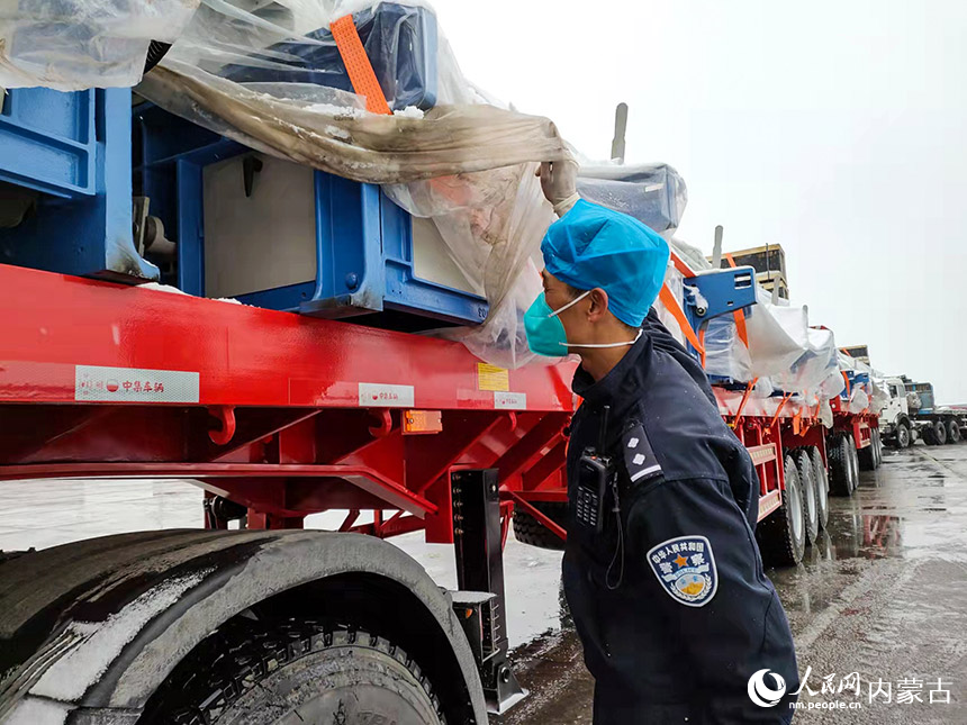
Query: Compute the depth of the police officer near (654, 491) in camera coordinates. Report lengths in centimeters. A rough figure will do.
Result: 191
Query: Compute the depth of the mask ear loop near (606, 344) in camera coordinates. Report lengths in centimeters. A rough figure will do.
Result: 215
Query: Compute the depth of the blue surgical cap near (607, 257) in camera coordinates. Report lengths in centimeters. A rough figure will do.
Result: 208
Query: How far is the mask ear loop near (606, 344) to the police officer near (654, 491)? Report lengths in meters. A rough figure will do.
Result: 0.39
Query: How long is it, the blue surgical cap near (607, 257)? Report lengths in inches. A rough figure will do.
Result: 11
